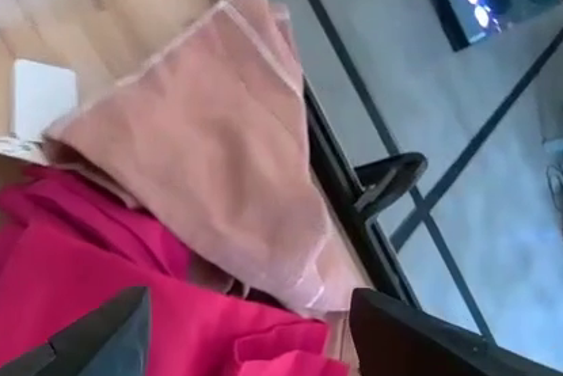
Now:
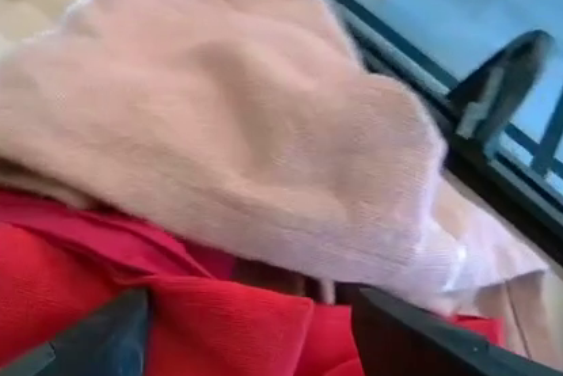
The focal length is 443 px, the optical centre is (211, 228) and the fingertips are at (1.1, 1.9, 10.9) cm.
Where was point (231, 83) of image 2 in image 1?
[231, 154]
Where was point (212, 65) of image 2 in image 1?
[224, 137]
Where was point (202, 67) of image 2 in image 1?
[219, 136]
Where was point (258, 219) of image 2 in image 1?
[224, 244]
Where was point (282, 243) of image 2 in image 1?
[231, 259]
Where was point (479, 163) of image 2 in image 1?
[360, 226]
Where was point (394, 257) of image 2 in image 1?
[285, 282]
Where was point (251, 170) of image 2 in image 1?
[229, 216]
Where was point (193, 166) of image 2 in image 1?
[201, 206]
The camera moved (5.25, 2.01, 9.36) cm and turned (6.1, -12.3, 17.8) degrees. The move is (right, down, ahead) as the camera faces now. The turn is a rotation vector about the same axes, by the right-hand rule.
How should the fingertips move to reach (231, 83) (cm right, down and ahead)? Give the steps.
In image 1: (231, 154)
Lens distortion: small
Corrected for the turn = (231, 154) rotated by (-6.1, 12.3, -17.8) degrees = (309, 182)
Shift in y = 182 − 83 = 99 px
Pixels from centre = 182 − 228 = -46 px
Depth = (focal length × move down − pixels from centre × move ahead) / shift = (443 × 2.01 − (-46) × 9.36) / 99 = (890.43 − (-430.56)) / 99 = 1320.99 / 99 = 13.3 cm
Right of the camera = (x − centre x) × depth / focal length = (231 − 211) × 13.3 / 443 = 0.6 cm
Down from the camera = (y − centre y) × depth / focal length = (83 − 228) × 13.3 / 443 = -4.4 cm
From the fingertips = (right, down, depth) − fingertips = (0.6, -4.4, 13.3) − (1.1, 1.9, 10.9) = (-0.5, -6.3, 2.4) cm
Would the fingertips close on that exact spot? no
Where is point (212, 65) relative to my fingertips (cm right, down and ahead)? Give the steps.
In image 1: (224, 137)
Lens distortion: small
Corrected for the turn = (224, 137) rotated by (-6.1, 12.3, -17.8) degrees = (297, 169)
Shift in y = 169 − 65 = 104 px
Pixels from centre = 169 − 228 = -59 px
Depth = (focal length × move down − pixels from centre × move ahead) / shift = (443 × 2.01 − (-59) × 9.36) / 104 = (890.43 − (-552.24)) / 104 = 1442.67 / 104 = 13.9 cm
Right of the camera = (x − centre x) × depth / focal length = (212 − 211) × 13.9 / 443 = 0.0 cm
Down from the camera = (y − centre y) × depth / focal length = (65 − 228) × 13.9 / 443 = -5.1 cm
From the fingertips = (right, down, depth) − fingertips = (0.0, -5.1, 13.9) − (1.1, 1.9, 10.9) = (-1.1, -7.0, 3.0) cm
Would the fingertips close on that exact spot? no
